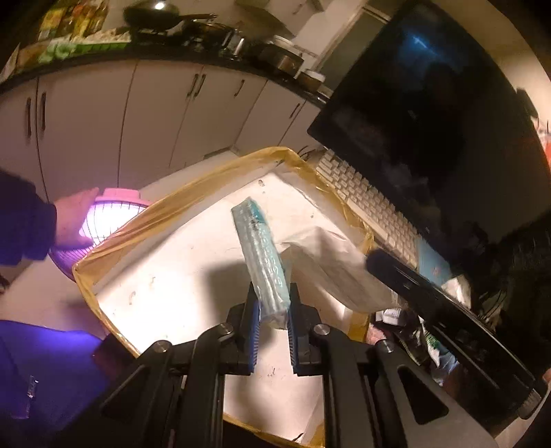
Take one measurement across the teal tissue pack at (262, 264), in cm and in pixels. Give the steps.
Real size: about 1.9 cm
Endpoints: (247, 269), (281, 260)
Apparent size = sqrt((281 - 247)^2 + (269 - 260)^2) = 35 px
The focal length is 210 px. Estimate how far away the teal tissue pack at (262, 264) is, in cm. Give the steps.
Depth = focal length * real size / apparent size = 210 * 1.9 / 35 = 11.4 cm
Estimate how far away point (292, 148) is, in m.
1.57
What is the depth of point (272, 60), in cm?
122.2
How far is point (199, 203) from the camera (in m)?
0.18
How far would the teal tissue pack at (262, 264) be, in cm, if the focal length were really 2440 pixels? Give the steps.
Depth = focal length * real size / apparent size = 2440 * 1.9 / 35 = 132.5 cm
